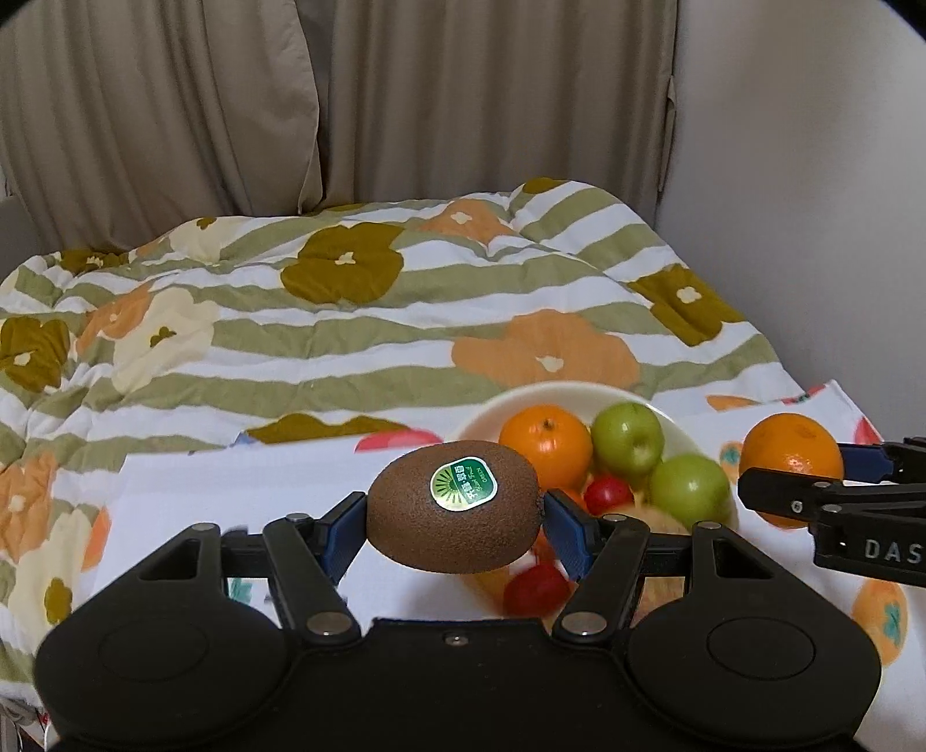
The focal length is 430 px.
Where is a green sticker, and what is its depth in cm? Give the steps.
Location: (464, 484)
Opposite edges: (432, 496), (491, 473)
Size in pixels = sqrt((491 - 432)^2 + (496 - 473)^2) = 63 px
True size: about 2.0 cm
Distance = focal length * true size / size in pixels = 430 * 2.0 / 63 = 13.7 cm
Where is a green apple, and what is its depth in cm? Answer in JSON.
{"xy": [628, 439], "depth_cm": 26.1}
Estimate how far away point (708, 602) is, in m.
0.060
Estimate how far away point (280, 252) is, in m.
0.898
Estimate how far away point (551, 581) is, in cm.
21.1
